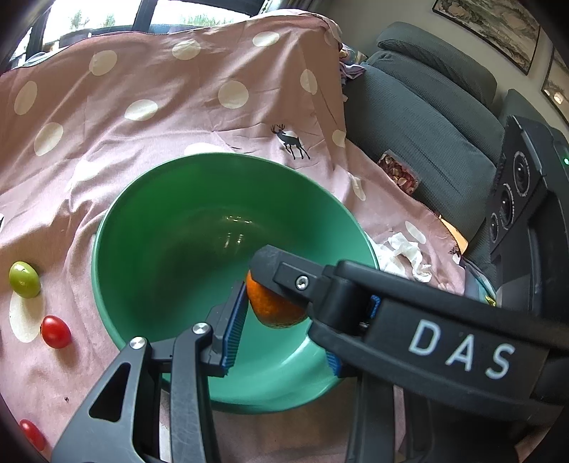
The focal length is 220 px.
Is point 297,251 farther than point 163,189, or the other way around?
point 297,251

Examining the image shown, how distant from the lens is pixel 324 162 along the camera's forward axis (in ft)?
1.47

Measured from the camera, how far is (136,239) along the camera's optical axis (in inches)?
5.15

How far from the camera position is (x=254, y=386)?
12.4 centimetres

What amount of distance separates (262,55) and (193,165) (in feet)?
1.32

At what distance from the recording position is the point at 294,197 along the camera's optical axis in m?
0.21

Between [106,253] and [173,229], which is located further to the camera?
[173,229]

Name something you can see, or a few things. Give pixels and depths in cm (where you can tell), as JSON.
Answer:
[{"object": "grey sofa", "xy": [427, 125], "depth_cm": 49.2}, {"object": "pink spotted cloth", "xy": [160, 118], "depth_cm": 30.8}, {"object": "bowl", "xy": [142, 192], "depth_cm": 13.7}, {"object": "green fruit", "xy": [24, 280]}, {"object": "snack packet", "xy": [398, 175], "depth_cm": 47.8}]

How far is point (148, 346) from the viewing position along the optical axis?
2.59 inches

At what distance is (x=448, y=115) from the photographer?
19.57 inches

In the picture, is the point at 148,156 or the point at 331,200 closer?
the point at 331,200

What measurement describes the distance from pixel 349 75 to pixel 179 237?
2.370ft

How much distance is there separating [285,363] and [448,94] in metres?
0.89

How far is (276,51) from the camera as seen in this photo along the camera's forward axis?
1.237 feet

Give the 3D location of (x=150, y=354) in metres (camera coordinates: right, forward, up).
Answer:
(-0.054, 0.065, -0.049)

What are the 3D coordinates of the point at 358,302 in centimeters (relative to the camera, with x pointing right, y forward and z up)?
(2.1, 6.0, -2.0)

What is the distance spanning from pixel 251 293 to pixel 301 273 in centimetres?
3.7

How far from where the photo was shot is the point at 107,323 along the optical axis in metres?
0.07
